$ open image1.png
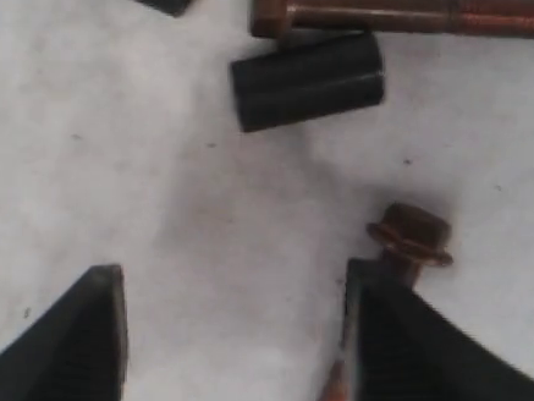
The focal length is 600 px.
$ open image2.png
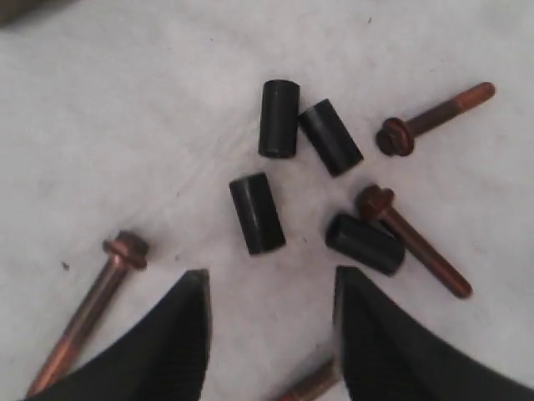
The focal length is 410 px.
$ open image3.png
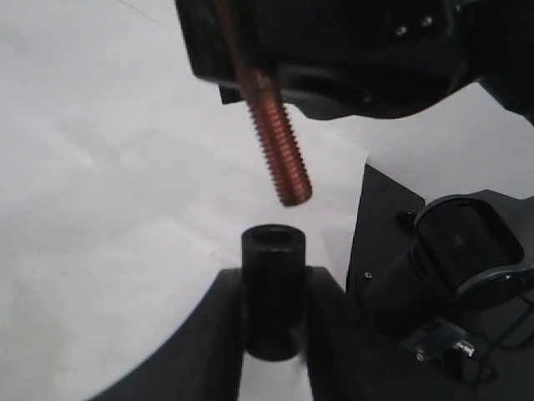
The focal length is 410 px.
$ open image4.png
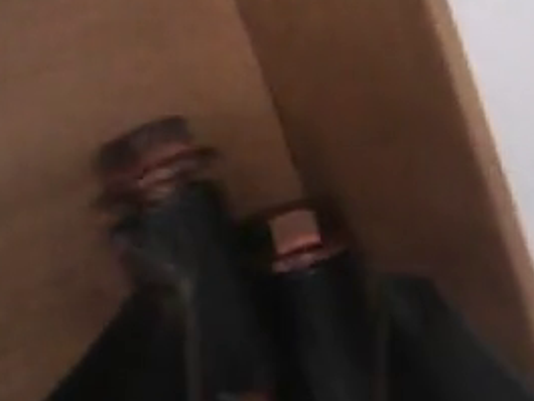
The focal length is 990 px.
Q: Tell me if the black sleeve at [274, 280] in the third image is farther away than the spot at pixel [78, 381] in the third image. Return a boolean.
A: false
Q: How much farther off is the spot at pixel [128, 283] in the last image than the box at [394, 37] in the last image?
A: 26 mm
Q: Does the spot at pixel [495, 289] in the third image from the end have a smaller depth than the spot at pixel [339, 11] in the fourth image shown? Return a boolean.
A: false
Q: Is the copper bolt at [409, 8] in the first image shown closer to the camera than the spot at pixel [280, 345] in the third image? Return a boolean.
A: false
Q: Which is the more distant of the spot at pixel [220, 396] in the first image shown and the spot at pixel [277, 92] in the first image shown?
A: the spot at pixel [220, 396] in the first image shown
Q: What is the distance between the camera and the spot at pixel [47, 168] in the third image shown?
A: 390 mm
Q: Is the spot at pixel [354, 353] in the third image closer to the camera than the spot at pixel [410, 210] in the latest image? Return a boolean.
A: true
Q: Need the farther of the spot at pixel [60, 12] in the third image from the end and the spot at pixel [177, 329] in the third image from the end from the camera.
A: the spot at pixel [60, 12] in the third image from the end
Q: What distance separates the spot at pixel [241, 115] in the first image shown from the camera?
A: 134 mm
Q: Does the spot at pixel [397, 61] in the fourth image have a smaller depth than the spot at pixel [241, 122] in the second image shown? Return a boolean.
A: true
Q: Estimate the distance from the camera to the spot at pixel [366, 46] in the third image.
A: 117 mm
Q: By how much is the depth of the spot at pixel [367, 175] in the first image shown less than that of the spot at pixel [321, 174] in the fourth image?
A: 26 mm
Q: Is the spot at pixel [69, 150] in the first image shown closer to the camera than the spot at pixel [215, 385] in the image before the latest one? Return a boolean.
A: false
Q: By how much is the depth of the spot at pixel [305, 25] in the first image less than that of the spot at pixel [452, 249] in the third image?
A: 252 mm
